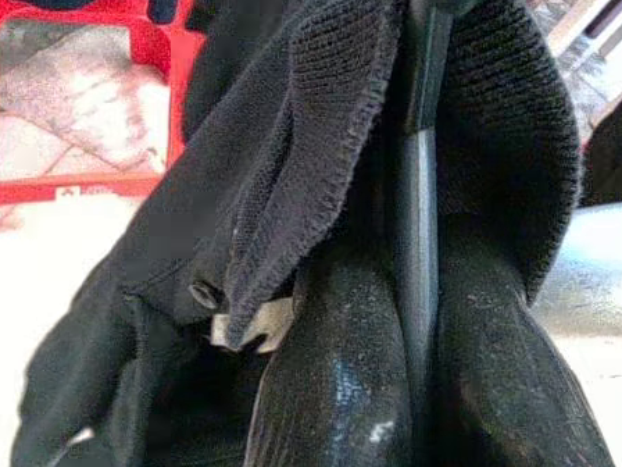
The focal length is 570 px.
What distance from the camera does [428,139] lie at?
72mm

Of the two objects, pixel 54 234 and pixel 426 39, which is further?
pixel 54 234

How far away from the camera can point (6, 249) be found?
2.550ft

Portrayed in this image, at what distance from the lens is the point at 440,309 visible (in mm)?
66

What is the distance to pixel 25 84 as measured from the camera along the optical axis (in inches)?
35.08

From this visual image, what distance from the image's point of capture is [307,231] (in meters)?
0.069

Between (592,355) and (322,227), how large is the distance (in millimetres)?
240

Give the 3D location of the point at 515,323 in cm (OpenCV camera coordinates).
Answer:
(2.3, 1.0, 6.1)

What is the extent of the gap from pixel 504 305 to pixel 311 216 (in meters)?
0.025

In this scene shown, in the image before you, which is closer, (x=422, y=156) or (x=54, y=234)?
(x=422, y=156)

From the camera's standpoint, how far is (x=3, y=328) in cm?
72.8

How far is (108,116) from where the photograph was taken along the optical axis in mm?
912

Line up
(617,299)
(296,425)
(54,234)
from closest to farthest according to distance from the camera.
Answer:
1. (296,425)
2. (617,299)
3. (54,234)

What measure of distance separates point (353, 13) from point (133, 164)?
0.867 m

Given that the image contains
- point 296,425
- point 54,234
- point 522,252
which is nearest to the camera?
point 296,425

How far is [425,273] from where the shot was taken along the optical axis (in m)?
0.067

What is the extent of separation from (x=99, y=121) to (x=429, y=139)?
915 mm

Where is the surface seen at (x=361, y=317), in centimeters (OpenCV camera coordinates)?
(0.6, 0.9, 6.2)

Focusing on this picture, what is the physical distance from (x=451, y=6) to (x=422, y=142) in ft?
0.059

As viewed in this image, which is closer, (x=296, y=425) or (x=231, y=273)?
(x=296, y=425)

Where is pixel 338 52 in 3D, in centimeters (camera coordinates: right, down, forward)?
(0.3, -2.3, 6.9)

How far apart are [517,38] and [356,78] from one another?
20 millimetres

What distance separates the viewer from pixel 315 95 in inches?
2.89
